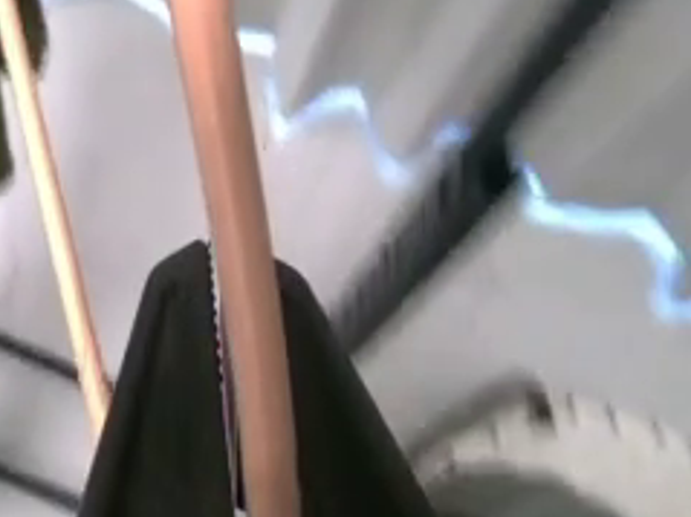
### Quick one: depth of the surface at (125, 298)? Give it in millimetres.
Depth: 1150 millimetres.

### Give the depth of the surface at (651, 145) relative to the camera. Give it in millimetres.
Roughly 1258 millimetres from the viewpoint.

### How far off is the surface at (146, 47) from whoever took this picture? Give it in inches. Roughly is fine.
Roughly 52 inches.

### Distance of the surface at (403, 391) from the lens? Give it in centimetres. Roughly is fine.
Around 121 centimetres.

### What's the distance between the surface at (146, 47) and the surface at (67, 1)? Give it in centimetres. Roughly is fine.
Somewhere around 13 centimetres.

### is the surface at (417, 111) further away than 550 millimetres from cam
Yes.

